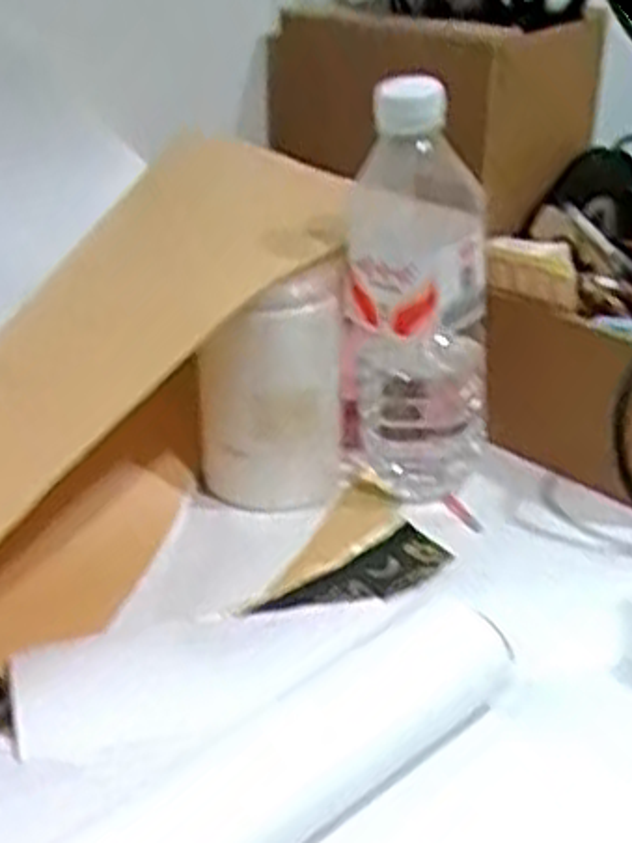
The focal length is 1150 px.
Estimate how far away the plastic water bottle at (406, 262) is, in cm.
62.8
